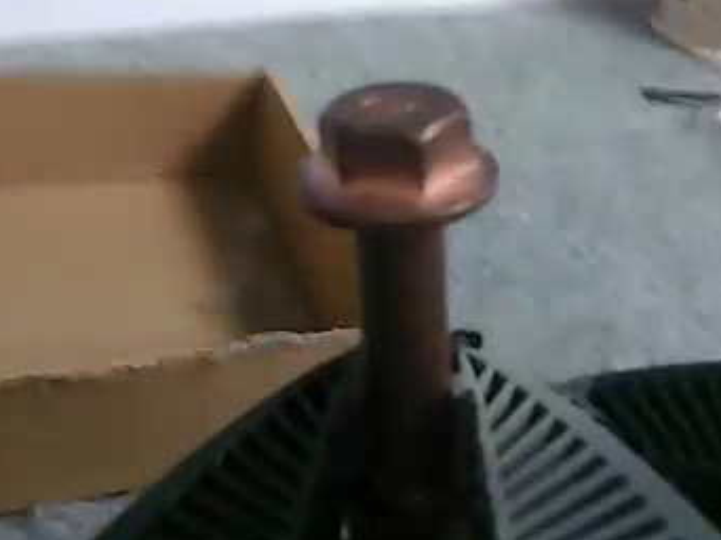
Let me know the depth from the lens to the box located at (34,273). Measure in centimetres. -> 31.2 centimetres
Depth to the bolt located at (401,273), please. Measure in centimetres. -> 10.9 centimetres
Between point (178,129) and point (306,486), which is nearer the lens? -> point (306,486)
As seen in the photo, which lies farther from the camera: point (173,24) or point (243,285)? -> point (173,24)
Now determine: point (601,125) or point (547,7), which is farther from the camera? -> point (547,7)
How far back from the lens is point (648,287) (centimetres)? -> 38.9 centimetres
